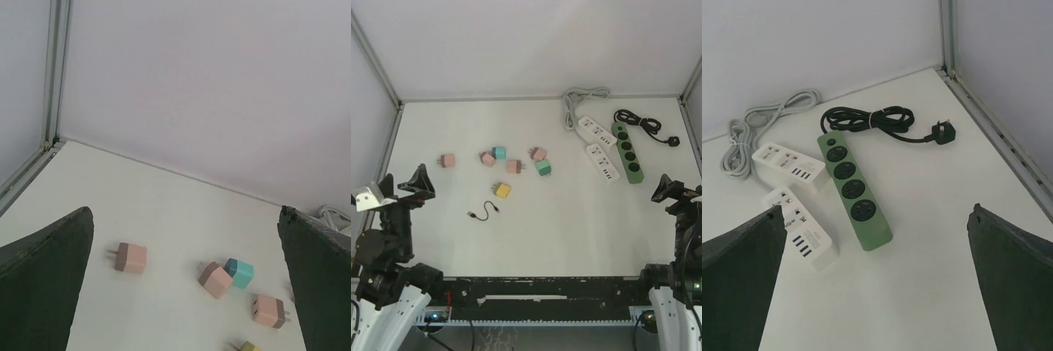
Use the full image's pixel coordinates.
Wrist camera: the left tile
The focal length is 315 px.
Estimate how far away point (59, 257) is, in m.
0.111
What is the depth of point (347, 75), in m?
0.639
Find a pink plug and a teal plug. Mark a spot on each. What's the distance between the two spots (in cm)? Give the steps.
Pink plug: at (130, 257), depth ≈ 49.0 cm
Teal plug: at (240, 273), depth ≈ 52.3 cm
Difference in the image plane ≈ 18.0 cm
Depth difference = 52.3 − 49.0 = 3.3 cm
Total distance = √(difference in the image plane² + depth difference²) = √(18.0² + 3.3²) = 18.3 cm
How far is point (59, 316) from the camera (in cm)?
11.0
